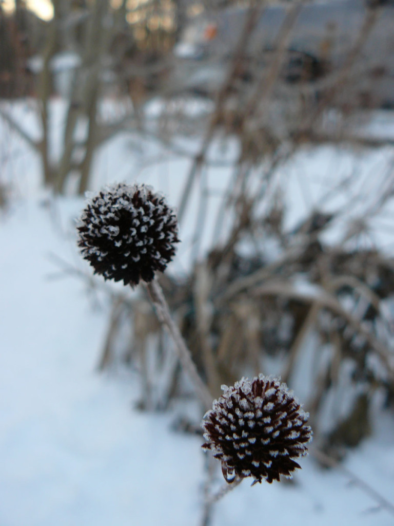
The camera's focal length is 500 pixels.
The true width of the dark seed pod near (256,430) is 19 mm.
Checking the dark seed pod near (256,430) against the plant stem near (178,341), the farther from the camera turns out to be the plant stem.
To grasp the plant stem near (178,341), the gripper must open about 2 mm.
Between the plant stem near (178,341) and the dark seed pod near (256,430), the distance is 30 mm.
